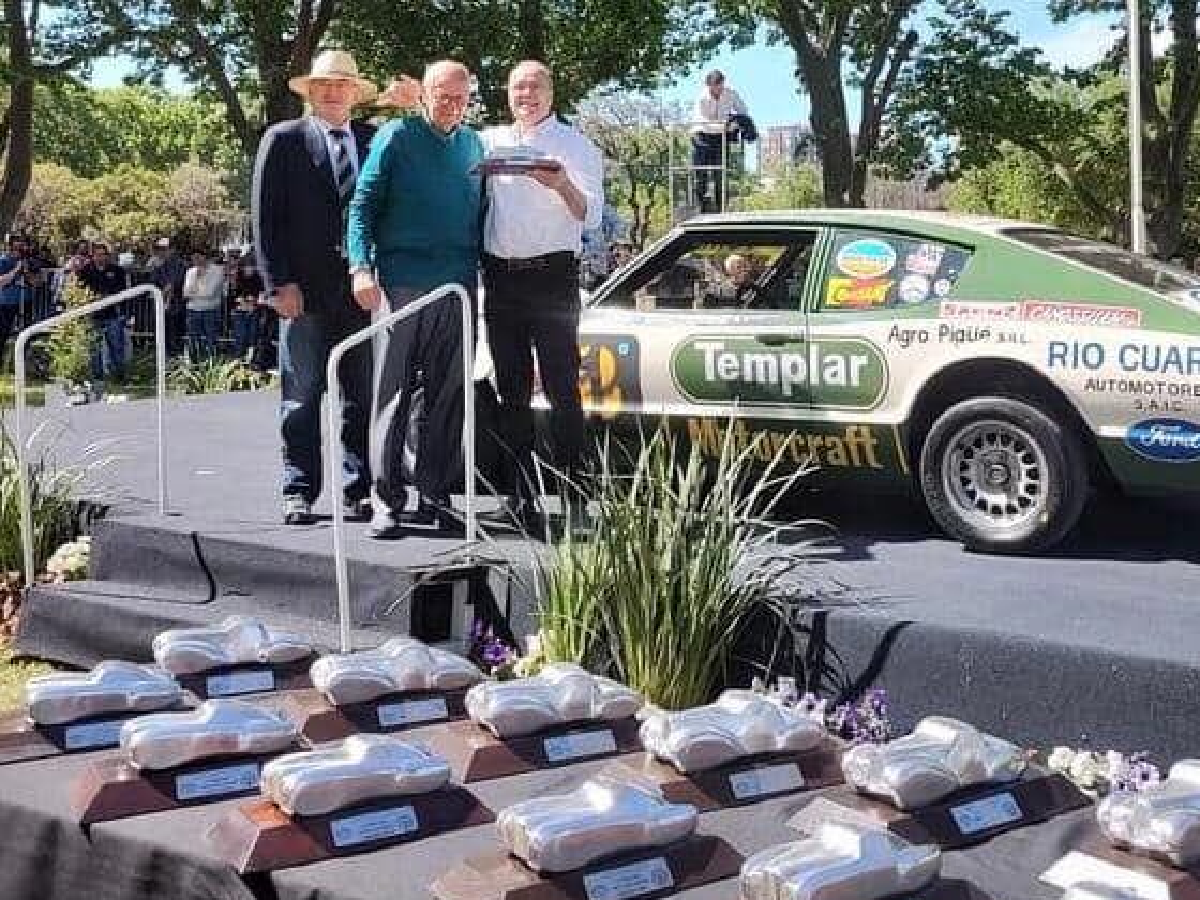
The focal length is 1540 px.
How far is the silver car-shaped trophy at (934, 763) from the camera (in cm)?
315.4
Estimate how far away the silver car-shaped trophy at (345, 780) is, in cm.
295.9
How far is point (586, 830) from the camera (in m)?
2.688
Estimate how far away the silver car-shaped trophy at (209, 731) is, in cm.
322.7
